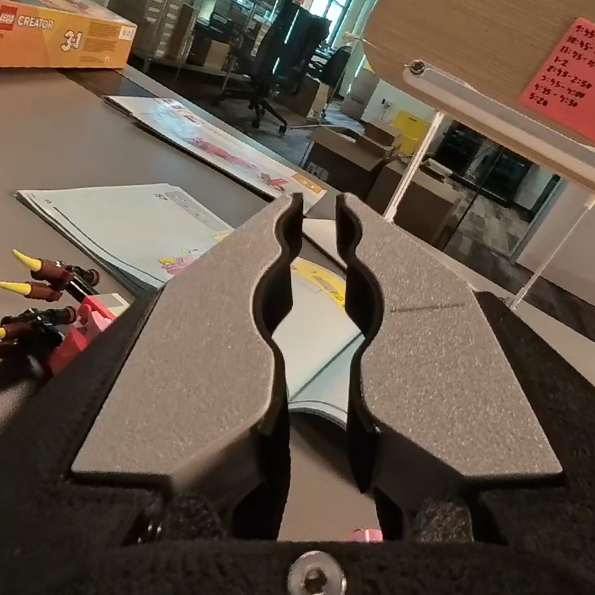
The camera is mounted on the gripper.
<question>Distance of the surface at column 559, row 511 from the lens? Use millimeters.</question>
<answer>62</answer>
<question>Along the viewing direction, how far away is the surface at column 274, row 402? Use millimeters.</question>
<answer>76</answer>
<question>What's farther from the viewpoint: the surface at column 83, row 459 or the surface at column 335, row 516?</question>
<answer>surface at column 335, row 516</answer>
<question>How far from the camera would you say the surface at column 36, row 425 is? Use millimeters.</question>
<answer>75</answer>
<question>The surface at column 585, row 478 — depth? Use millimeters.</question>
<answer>65</answer>
